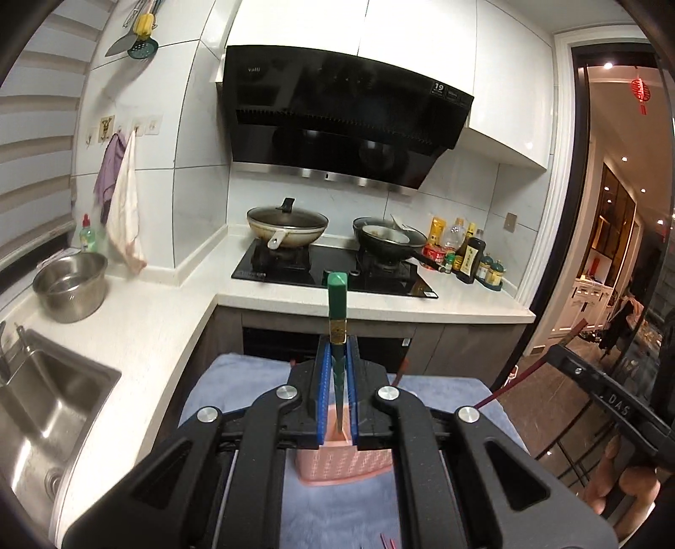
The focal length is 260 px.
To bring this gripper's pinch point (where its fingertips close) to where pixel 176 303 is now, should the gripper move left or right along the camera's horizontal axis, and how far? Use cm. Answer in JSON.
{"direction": "left", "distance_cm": 44.9}

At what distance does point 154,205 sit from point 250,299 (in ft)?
1.351

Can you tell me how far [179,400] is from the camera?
43.3 centimetres

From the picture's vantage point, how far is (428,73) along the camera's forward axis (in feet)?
2.218

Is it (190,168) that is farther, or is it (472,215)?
(472,215)

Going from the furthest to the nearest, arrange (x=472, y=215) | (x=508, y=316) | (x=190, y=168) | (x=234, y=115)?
1. (x=472, y=215)
2. (x=508, y=316)
3. (x=234, y=115)
4. (x=190, y=168)

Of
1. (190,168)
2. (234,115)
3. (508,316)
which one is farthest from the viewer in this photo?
(508,316)

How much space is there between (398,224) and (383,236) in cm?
9.8

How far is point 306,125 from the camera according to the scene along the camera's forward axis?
0.909 m

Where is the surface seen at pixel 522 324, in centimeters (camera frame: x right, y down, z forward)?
(85.5, 23.3, 96.6)

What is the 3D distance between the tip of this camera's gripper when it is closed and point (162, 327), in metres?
0.584

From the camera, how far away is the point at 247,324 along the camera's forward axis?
0.791 meters

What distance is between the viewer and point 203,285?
2.427 feet

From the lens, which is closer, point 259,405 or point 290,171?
point 259,405

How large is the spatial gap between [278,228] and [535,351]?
269.3cm

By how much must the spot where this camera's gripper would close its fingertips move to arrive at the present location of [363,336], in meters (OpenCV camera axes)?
(0.090, 0.178, 0.732)

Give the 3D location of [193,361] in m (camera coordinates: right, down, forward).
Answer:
(-0.357, 0.216, 0.548)

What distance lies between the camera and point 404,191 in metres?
1.216

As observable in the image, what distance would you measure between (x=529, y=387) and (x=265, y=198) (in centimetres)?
238.2

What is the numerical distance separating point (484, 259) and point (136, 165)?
5.126ft

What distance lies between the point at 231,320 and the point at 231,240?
20.15 inches

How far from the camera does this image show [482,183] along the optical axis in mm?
1276

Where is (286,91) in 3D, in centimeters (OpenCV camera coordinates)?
(-17.6, -62.3, 71.7)

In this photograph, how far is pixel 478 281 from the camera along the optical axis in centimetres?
123.7

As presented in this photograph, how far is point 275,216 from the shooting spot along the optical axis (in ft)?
3.051

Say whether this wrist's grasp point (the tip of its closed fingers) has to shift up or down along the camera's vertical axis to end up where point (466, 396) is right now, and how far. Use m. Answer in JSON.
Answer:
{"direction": "down", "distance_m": 0.272}
